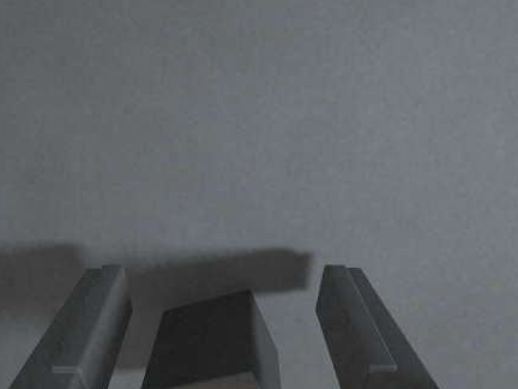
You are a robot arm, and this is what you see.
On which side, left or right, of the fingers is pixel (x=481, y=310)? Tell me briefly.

Right, as far as I can tell.

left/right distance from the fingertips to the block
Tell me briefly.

0.2 centimeters left, roughly.

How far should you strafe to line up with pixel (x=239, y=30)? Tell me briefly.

About 0.4 centimeters right, I think.

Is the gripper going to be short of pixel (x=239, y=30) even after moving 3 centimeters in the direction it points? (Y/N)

N.

